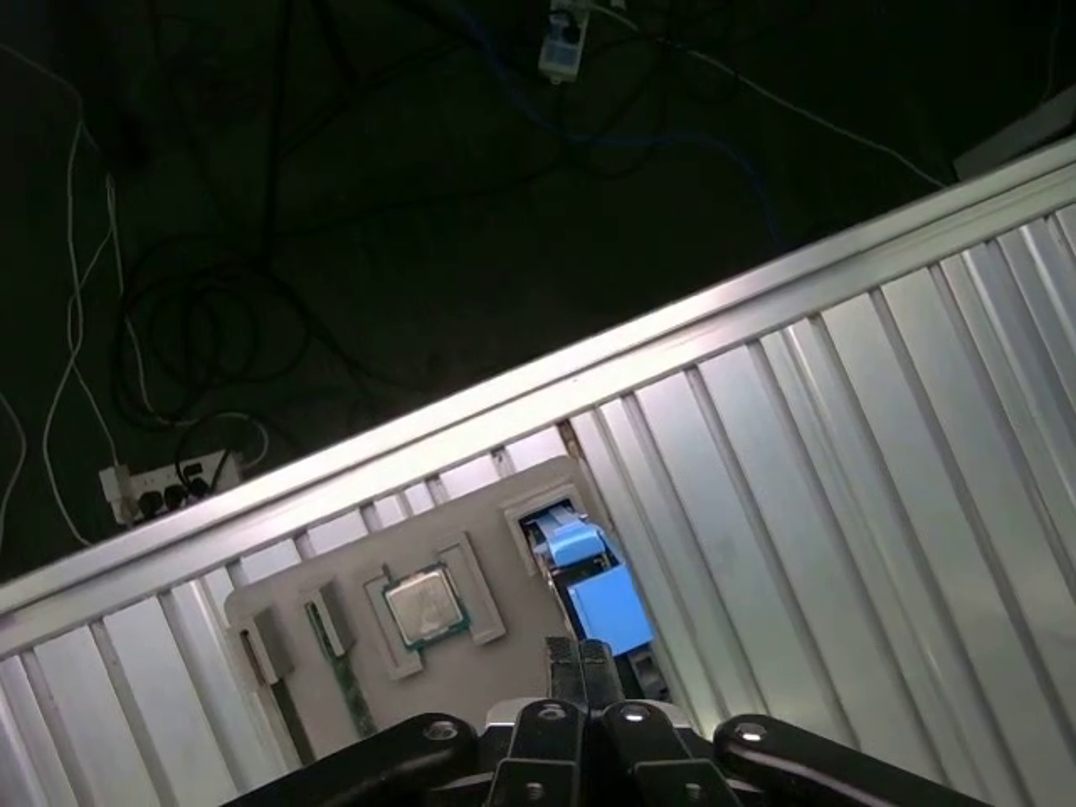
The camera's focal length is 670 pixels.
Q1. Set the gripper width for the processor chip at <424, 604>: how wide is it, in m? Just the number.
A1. 0.033

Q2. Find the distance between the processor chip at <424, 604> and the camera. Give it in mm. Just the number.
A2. 348

